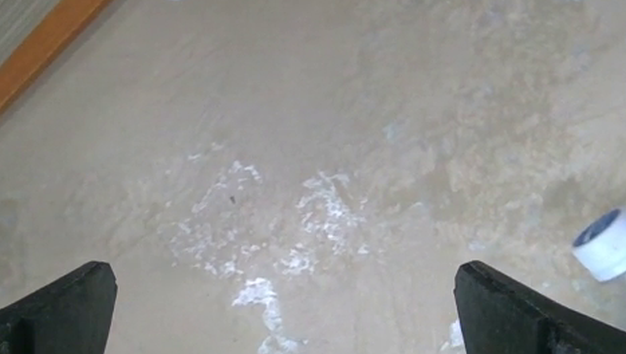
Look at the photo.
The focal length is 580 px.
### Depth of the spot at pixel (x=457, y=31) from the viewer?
About 299 mm.

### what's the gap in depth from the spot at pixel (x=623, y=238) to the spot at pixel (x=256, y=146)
About 105 mm.

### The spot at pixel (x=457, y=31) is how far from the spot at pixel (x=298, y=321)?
About 191 mm.

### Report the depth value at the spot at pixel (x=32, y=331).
About 99 mm.

